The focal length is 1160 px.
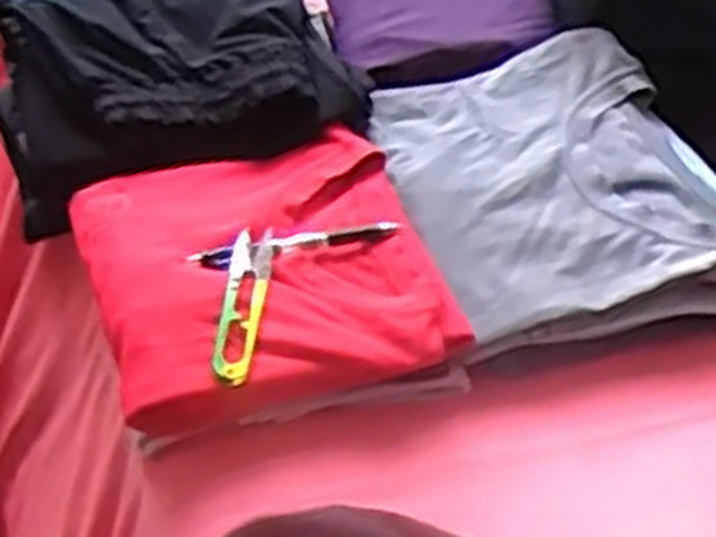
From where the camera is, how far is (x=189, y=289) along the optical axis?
0.738 metres

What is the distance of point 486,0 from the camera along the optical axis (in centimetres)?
99.5

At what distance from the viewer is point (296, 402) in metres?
0.729

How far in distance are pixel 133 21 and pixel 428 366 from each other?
0.369 metres

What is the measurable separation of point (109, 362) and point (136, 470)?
102 millimetres

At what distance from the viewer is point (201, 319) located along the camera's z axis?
2.370 ft

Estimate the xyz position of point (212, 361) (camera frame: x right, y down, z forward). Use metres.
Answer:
(-0.089, 0.057, 0.706)

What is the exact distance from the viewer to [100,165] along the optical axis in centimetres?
82.3

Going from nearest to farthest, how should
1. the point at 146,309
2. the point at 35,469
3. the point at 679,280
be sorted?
1. the point at 146,309
2. the point at 679,280
3. the point at 35,469

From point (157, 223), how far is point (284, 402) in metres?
0.161

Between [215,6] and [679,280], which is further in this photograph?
[215,6]

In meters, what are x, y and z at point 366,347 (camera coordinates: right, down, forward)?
(0.005, 0.049, 0.731)

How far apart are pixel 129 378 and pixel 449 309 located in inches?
8.17

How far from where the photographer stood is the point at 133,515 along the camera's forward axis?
0.728m

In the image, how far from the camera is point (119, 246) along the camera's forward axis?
767 mm

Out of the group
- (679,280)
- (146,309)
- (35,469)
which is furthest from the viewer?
(35,469)

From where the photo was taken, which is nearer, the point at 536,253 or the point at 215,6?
the point at 536,253

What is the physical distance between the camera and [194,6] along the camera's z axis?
0.929 metres

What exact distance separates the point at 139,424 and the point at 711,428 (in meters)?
0.368

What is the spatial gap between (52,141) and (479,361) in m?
0.358

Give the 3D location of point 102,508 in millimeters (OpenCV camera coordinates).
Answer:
(-178, 167, 792)

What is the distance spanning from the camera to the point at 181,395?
69.7 cm
